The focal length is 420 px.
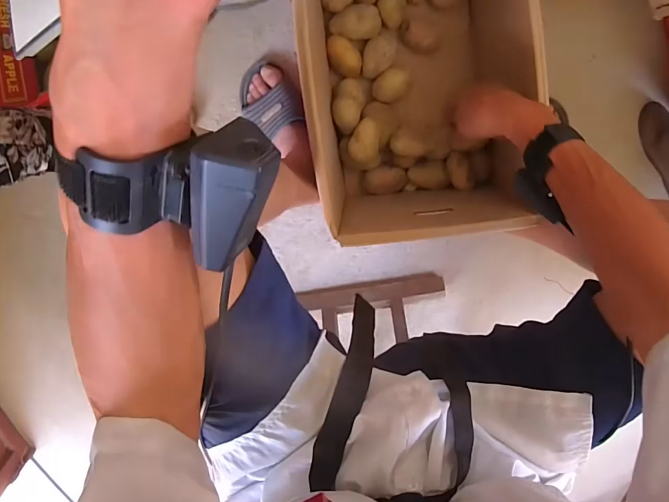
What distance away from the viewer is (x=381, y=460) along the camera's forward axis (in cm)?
33.2

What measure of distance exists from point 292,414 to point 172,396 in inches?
5.69

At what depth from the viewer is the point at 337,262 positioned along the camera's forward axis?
0.773 m

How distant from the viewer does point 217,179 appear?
0.159 metres

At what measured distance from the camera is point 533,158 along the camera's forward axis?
360 mm

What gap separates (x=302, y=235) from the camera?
0.749 meters

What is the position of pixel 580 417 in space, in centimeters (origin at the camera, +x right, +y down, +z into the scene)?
(23.0, 16.5, 33.4)

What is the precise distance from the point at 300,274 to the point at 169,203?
608mm

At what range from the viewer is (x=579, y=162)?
311 mm

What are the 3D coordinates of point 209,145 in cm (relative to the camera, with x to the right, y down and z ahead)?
(-5.0, -4.0, 15.6)

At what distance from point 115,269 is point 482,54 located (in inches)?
24.49

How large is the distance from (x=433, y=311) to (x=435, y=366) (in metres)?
0.379

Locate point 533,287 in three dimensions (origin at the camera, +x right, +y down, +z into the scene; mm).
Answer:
(382, 75, 753)

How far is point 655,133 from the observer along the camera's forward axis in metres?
0.617

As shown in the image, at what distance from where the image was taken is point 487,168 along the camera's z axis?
0.646m

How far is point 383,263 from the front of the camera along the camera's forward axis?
0.774 meters
